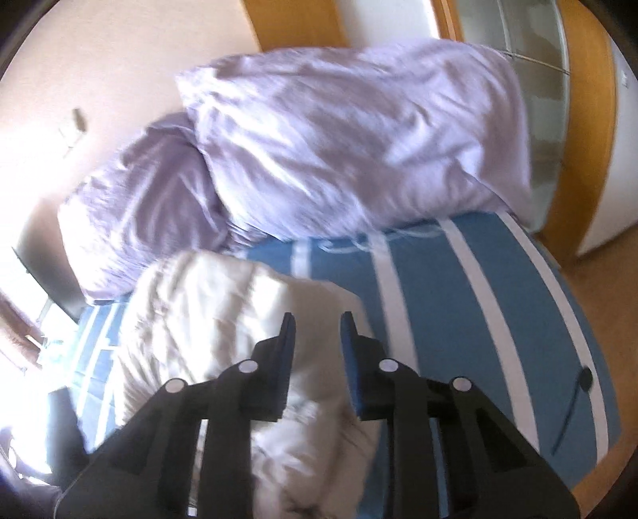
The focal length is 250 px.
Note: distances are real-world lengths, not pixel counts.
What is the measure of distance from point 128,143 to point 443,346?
0.64m

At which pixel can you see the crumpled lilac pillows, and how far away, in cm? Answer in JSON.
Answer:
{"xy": [339, 139], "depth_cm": 31.6}

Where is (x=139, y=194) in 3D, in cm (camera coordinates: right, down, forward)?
(-35.2, -13.2, 38.0)

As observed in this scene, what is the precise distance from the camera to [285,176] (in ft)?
1.13

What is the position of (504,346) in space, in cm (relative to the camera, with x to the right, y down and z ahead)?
(22.1, 10.1, 21.5)

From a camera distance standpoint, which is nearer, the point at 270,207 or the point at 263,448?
the point at 263,448

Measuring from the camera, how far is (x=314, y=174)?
338 millimetres

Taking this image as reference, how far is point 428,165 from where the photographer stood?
0.34m

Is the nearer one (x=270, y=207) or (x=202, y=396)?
(x=202, y=396)

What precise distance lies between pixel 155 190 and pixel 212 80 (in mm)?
233

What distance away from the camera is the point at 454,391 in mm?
61

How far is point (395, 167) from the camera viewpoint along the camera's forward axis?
351mm

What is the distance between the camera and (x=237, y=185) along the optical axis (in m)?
0.37

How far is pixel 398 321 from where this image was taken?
28.6cm

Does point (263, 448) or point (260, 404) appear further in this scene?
point (263, 448)

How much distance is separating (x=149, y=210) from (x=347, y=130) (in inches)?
15.45

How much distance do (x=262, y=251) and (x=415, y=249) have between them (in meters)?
0.27

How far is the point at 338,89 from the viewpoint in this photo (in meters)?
0.29
